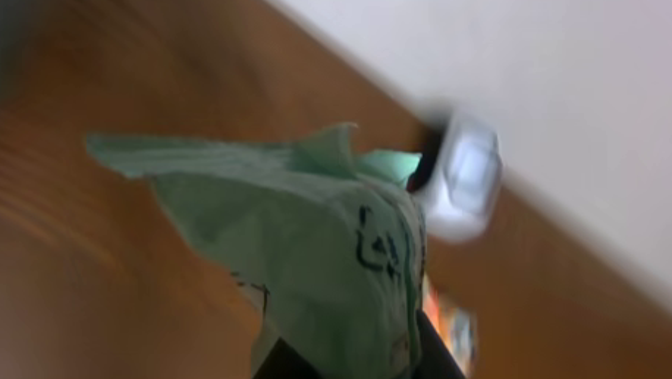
Is the spot at 602,315 farther from the camera than the spot at 21,127, or is it the other way around?
Answer:
spot at 602,315
Is the spot at 34,112 farther from the camera than the spot at 440,287, or is it the other way around?
Answer:
spot at 440,287
Is the spot at 187,378 farther from the camera than the spot at 574,157, or is it the other way around?
Answer:
spot at 574,157
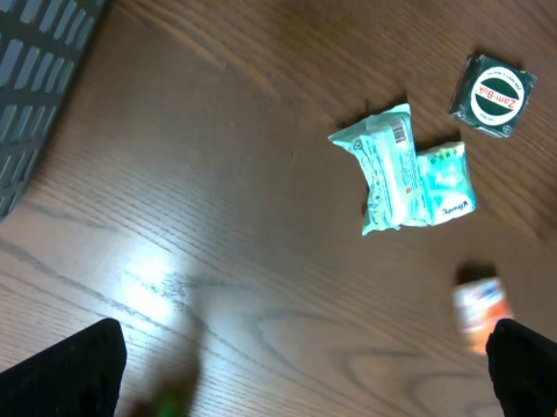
Is the spot at 65,264 farther from the camera than the spot at 420,389, or is it the other way around?
Answer:
spot at 420,389
Is the spot at 359,387 farther from the camera than the spot at 160,207, or is it the other way around?
Answer:
spot at 359,387
Is the spot at 521,190 farther from the camera than the spot at 299,57, or is it the other way around?
Answer:
spot at 521,190
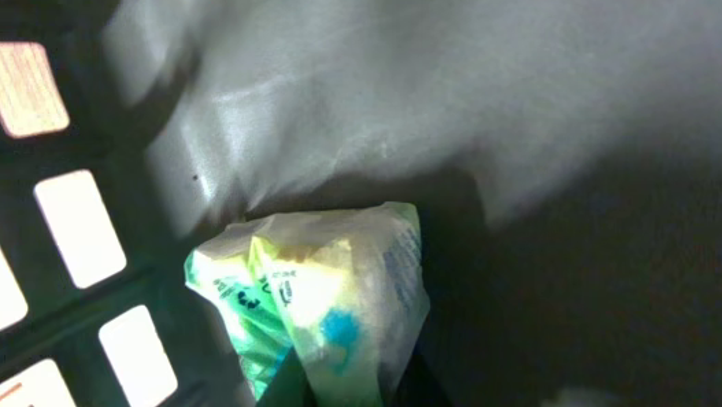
Is the spot at 487,387 farther from the camera than the spot at 691,173, or is it the other way around?
Answer:
spot at 487,387
Is the spot at 313,395 farther from the camera than the spot at 466,395, or is it the other way around?
Answer:
spot at 466,395
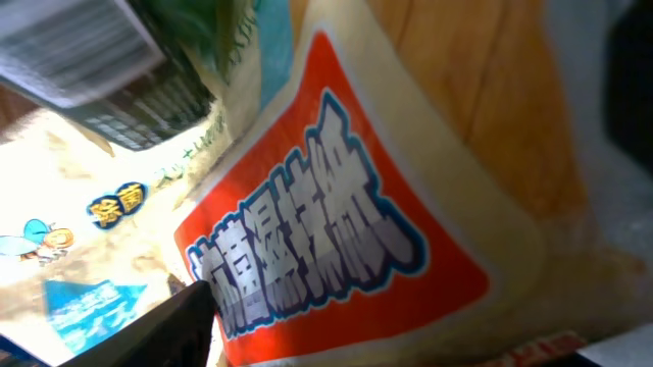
Is the spot at 153,348 farther from the camera than the spot at 197,275, or is it the other way around?
Answer:
spot at 197,275
Is the spot at 179,338 farther from the camera than the spot at 211,322, or is it the other way around?
Answer:
spot at 211,322
